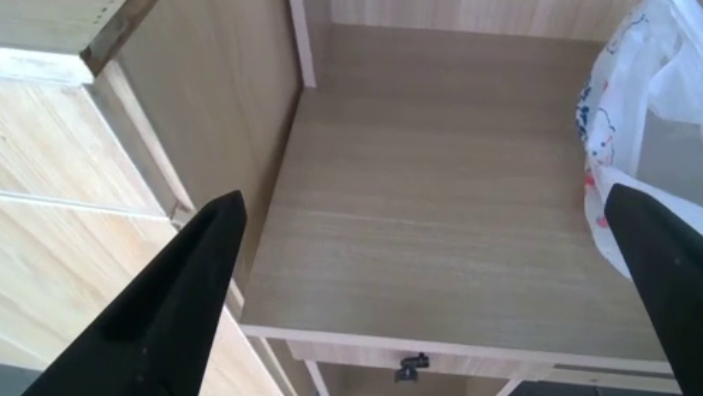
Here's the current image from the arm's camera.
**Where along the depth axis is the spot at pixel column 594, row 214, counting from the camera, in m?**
about 0.441 m

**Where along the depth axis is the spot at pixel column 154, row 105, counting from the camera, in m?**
about 0.308 m

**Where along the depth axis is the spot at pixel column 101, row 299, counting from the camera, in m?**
about 0.533 m

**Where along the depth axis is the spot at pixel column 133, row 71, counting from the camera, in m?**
about 0.283 m

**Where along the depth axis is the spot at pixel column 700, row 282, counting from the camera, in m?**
about 0.087 m

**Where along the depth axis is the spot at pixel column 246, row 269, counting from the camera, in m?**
about 0.484 m

